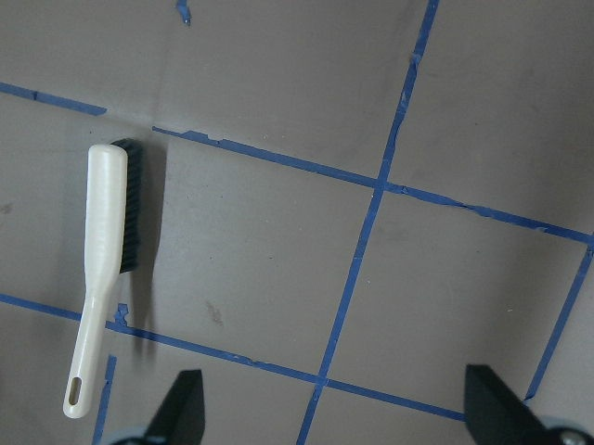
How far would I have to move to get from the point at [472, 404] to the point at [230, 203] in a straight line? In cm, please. 37.0 cm.
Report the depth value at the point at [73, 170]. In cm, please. 47.4 cm.
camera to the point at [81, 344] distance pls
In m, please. 0.434 m.
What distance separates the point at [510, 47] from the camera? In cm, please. 43.4 cm.
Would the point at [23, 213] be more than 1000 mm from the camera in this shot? Nope.
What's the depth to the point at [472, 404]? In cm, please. 14.0 cm.
